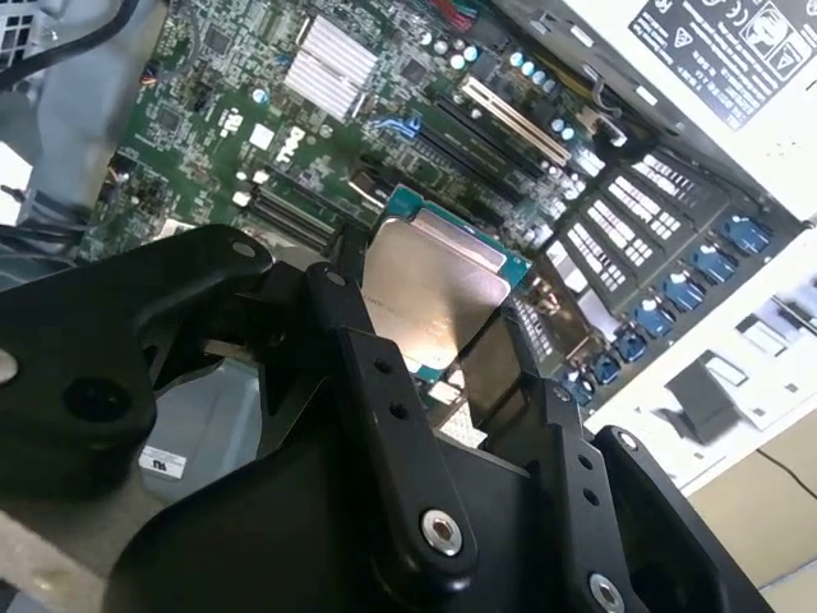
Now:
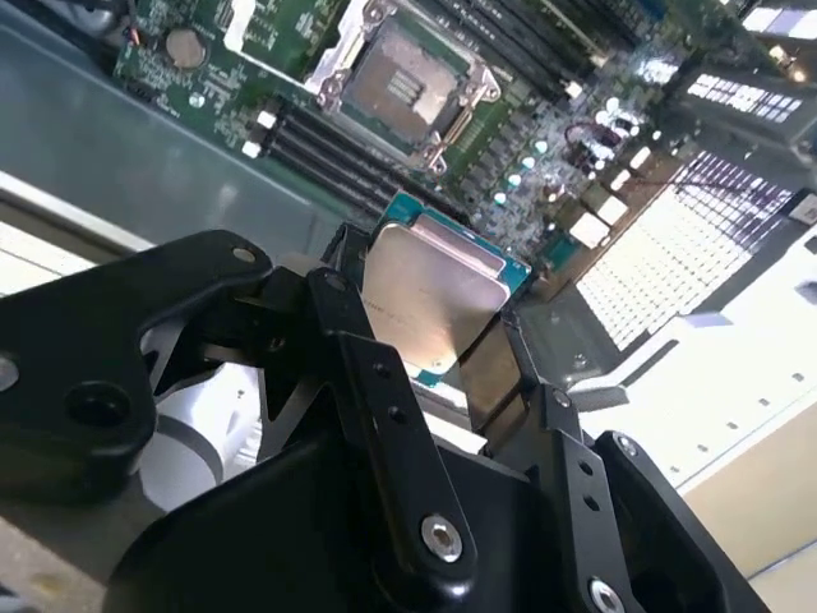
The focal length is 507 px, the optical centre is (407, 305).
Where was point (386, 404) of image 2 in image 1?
on the gripper
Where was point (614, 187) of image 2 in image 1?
hidden
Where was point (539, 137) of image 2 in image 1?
hidden
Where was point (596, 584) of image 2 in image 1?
on the gripper
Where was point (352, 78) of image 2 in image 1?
hidden
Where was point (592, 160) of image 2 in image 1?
hidden
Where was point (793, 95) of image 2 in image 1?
[552, 338]
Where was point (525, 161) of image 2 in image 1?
hidden
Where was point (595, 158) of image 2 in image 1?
hidden
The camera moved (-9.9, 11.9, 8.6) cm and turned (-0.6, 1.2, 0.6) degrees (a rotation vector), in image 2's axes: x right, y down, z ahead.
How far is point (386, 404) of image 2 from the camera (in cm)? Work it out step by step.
In image 1: it moves with the camera, so can't triangulate
Depth by eye: about 7.9 cm
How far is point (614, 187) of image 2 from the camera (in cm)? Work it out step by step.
In image 1: hidden, so can't triangulate
Depth by eye: about 33.4 cm
